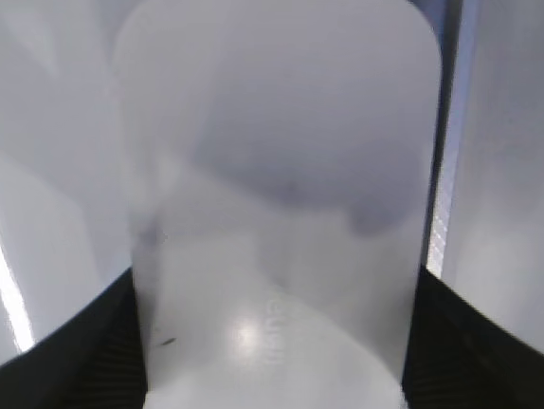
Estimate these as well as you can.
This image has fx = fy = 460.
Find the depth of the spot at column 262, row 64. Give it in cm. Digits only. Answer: 8.3
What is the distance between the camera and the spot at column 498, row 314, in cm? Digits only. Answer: 17.8
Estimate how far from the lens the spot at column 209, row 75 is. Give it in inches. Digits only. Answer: 3.3
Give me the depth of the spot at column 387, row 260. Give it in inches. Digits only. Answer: 3.8
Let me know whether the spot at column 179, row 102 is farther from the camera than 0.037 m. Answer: yes
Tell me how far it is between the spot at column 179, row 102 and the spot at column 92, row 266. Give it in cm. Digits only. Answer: 9.0
